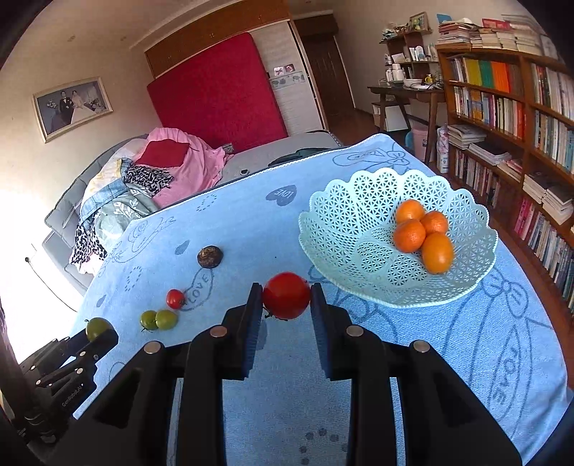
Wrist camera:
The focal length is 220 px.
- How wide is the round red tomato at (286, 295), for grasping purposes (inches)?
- I'd put it at 1.0 inches.
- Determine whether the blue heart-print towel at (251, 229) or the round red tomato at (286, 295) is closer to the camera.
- It's the round red tomato.
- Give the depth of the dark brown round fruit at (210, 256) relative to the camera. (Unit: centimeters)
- Roughly 31.8 centimeters.
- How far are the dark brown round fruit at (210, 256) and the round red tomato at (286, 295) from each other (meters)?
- Roughly 0.231 meters in a straight line.
